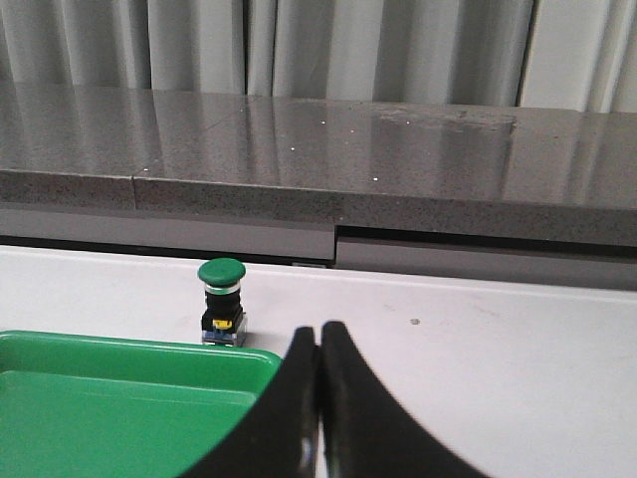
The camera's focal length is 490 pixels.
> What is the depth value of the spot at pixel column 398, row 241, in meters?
0.549 meters
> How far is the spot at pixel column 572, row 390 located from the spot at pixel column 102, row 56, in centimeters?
102.9 centimeters
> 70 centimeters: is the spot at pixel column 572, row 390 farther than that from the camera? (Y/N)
N
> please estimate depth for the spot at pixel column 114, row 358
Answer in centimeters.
38.3 centimeters
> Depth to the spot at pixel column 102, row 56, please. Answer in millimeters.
1028 millimeters
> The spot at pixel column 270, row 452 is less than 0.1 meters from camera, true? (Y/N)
Y
